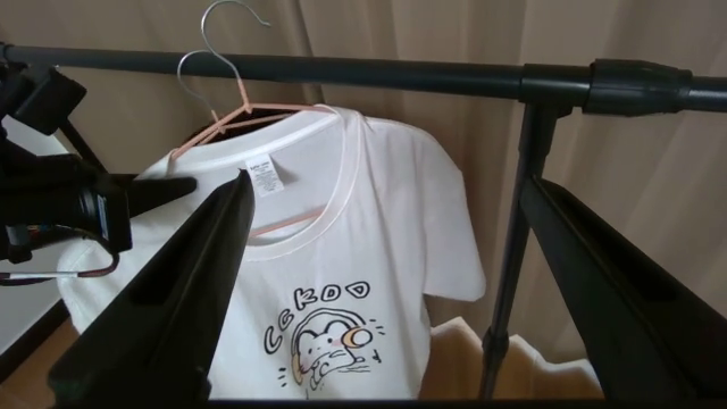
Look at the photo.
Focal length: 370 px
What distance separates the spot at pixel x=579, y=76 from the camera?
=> The depth is 224 mm.
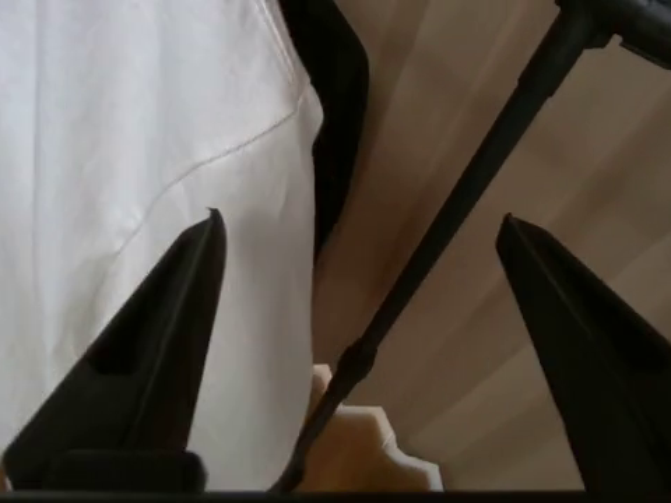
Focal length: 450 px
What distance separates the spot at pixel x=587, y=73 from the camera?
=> The depth is 529 mm.
